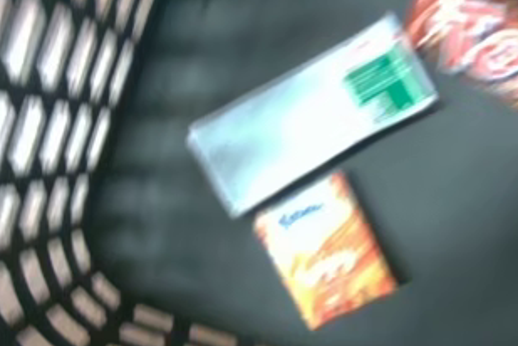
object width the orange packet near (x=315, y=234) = 2 inches
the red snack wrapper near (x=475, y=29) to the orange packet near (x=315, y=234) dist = 6 inches
